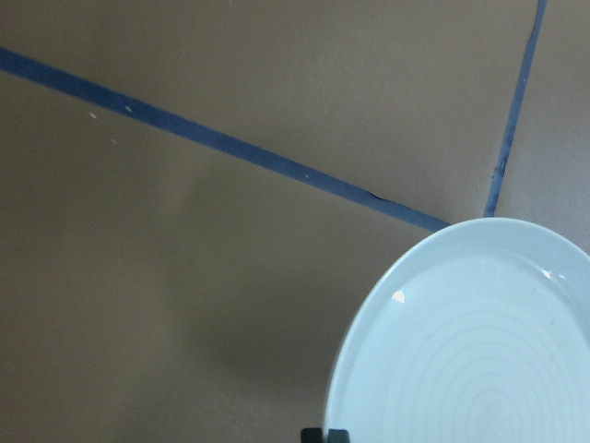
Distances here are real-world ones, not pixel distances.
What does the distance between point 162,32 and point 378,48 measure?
132 millimetres

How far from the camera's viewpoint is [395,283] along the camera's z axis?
18.7 cm

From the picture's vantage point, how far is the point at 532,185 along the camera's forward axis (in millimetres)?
332

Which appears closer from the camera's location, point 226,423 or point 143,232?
point 143,232

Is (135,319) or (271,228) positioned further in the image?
(271,228)

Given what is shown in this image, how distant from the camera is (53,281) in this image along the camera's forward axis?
0.668 ft

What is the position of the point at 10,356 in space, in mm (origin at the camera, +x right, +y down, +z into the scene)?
(-132, 61, 198)

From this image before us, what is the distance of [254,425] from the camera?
0.815 ft

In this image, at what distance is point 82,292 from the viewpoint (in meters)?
0.21

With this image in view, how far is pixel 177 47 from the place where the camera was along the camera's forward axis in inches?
8.74

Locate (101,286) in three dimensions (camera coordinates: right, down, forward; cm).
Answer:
(-9.6, 3.1, 21.2)

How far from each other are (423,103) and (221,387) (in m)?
0.22

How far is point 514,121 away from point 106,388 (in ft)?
1.06

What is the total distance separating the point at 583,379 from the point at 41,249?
0.28 m

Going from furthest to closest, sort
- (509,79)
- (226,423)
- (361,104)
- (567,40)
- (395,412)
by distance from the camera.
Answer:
(567,40) > (509,79) > (361,104) > (226,423) > (395,412)

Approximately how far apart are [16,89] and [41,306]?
101mm

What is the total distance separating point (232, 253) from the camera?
9.38 inches

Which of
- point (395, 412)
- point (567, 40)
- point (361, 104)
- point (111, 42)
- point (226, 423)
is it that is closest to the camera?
point (395, 412)

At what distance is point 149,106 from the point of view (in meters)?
0.22

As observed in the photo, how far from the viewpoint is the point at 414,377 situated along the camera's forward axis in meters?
0.19

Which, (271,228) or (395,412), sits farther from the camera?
(271,228)

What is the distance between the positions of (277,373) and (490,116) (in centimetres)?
23.4

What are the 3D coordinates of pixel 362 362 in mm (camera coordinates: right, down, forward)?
(29, 59, 183)
